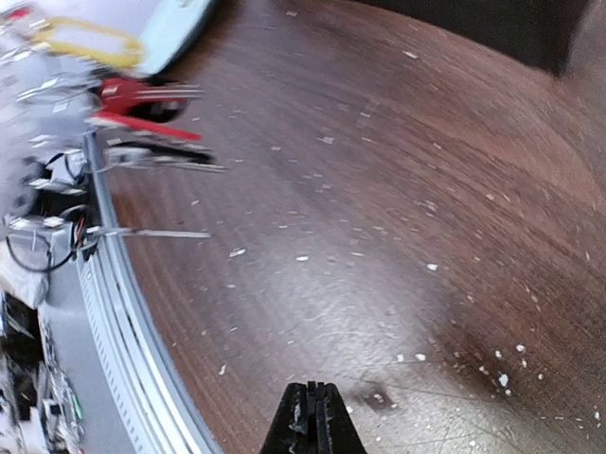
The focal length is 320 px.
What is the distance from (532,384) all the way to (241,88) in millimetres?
267

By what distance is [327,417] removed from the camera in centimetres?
7.1

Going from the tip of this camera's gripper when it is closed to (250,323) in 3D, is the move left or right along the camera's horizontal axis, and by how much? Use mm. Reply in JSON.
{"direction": "left", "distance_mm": 37}

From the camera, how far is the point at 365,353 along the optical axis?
14.7 cm

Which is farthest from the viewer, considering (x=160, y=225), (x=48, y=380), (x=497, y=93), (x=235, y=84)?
(x=48, y=380)

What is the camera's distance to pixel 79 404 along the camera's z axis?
382 millimetres

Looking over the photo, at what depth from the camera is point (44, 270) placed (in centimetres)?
54.9

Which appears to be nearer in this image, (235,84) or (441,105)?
(441,105)

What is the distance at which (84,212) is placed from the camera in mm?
406

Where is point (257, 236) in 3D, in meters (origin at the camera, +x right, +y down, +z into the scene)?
(-0.032, 0.008, 0.201)

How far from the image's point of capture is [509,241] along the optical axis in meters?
0.118

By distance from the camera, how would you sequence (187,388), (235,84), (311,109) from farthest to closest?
(235,84), (187,388), (311,109)

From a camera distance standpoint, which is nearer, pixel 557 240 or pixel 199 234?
pixel 557 240

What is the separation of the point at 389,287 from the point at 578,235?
0.295ft

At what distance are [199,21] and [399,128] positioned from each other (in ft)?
0.845

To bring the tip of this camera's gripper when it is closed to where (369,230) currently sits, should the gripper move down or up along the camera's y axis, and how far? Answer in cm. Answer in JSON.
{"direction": "up", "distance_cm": 5.1}

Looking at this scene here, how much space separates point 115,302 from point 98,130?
13.53 inches

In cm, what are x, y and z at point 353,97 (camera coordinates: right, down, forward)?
(2.7, -7.3, 17.5)

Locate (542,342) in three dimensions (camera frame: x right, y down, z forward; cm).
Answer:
(9.7, 4.9, 10.2)

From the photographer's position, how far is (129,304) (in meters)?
0.296

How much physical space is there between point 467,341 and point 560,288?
4.6 cm

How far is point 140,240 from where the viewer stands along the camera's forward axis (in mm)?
296

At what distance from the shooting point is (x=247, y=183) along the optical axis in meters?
0.214

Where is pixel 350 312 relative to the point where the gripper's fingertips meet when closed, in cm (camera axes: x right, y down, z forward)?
(2.0, -1.0, 6.3)

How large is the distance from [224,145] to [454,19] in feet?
0.591

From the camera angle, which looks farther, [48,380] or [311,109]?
[48,380]

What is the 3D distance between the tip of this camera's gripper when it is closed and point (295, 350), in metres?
0.080
